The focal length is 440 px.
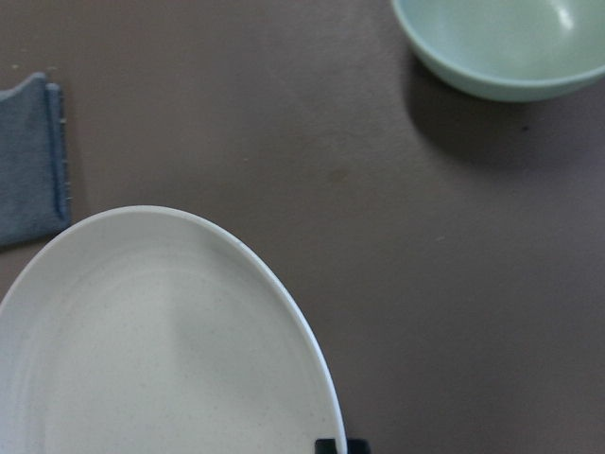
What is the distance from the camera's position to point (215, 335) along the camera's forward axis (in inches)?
7.42

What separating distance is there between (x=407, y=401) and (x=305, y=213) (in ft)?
0.404

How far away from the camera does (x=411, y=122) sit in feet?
0.878

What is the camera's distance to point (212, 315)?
18.9cm

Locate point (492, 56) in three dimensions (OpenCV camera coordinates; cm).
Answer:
(11.1, -9.9, 25.5)

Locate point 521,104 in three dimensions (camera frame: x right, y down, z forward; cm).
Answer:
(12.7, -7.1, 25.4)

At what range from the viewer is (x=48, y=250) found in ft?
0.645

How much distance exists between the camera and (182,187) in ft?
0.977

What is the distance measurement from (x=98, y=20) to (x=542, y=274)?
0.361m

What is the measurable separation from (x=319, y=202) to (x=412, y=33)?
0.108 metres

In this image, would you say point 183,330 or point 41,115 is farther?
point 41,115

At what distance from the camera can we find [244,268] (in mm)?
184

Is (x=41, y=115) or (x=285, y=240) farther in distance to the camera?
(x=41, y=115)

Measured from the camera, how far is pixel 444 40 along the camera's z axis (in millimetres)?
253

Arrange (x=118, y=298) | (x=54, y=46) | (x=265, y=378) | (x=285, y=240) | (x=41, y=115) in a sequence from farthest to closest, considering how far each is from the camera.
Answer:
(x=54, y=46), (x=41, y=115), (x=285, y=240), (x=118, y=298), (x=265, y=378)

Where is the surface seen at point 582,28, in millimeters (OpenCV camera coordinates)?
(154, -109, 240)

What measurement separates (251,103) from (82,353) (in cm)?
18.3

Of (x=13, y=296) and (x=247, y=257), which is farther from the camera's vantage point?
(x=13, y=296)

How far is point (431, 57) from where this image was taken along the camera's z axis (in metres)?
0.213

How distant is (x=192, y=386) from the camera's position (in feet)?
0.627

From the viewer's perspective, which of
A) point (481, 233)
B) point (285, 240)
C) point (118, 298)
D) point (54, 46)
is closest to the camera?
point (118, 298)

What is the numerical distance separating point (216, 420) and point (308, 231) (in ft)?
0.404

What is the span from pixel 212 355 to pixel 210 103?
0.604 ft
